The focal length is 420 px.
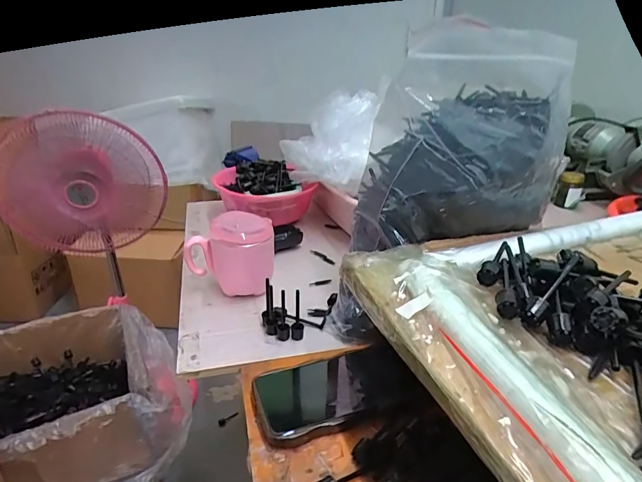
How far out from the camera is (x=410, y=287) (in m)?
0.305

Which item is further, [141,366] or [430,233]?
[141,366]

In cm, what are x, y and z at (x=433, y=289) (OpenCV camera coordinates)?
(8.0, 3.4, 29.5)

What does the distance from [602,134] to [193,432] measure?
1239 mm

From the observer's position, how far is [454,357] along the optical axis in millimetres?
247

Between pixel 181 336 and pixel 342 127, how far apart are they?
385 mm

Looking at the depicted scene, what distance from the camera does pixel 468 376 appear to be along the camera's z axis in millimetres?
234

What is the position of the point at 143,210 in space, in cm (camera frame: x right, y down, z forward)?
(-44.4, -7.6, 104.2)

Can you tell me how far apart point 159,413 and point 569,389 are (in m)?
0.715

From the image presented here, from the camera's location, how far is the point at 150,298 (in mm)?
1495

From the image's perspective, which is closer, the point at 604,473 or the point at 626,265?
the point at 604,473

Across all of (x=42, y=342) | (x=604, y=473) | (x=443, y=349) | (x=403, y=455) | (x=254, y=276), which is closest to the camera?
(x=604, y=473)

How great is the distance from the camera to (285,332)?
47.2 cm

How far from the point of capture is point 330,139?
26.00 inches

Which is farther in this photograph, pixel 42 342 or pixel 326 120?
pixel 42 342

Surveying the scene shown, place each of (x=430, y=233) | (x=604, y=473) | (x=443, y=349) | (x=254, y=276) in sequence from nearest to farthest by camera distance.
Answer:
(x=604, y=473), (x=443, y=349), (x=430, y=233), (x=254, y=276)

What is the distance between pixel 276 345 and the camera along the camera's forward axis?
47.4 cm

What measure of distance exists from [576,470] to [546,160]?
29.7 centimetres

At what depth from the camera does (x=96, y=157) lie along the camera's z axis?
0.931 m

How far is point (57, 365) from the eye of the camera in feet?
3.122

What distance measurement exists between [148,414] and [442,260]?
64.9 cm

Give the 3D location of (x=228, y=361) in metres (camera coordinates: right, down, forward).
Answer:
(-0.098, 0.128, 0.445)

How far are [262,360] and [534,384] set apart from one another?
0.295 meters
